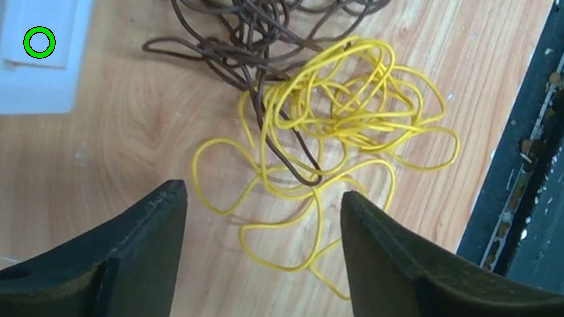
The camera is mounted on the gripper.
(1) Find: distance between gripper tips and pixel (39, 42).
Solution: approx. 8.5cm
